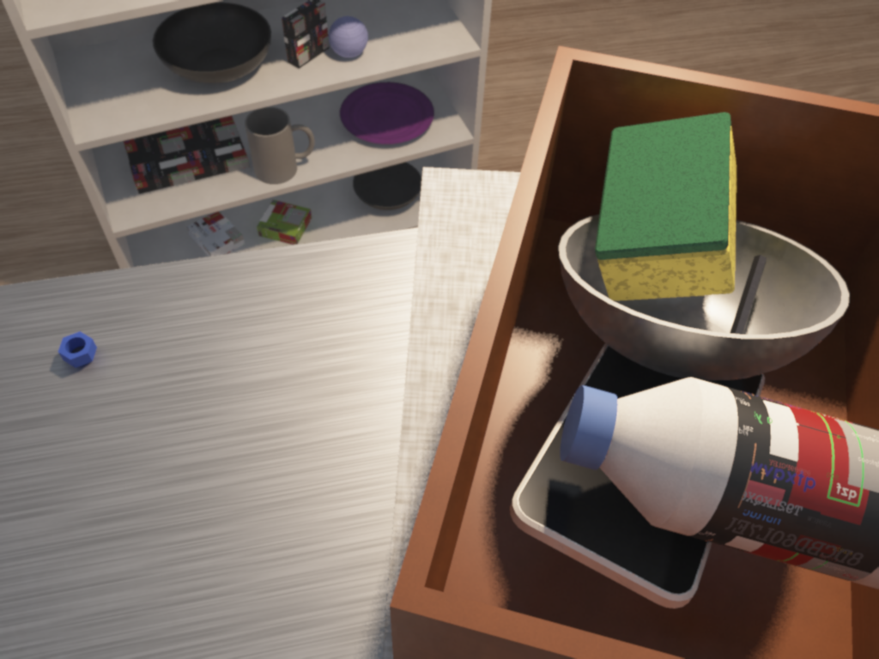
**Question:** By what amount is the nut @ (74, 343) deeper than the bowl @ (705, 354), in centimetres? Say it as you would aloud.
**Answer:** Twelve centimetres

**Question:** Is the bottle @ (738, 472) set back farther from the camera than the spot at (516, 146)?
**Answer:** No

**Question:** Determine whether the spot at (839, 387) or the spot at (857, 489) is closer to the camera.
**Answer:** The spot at (857, 489)

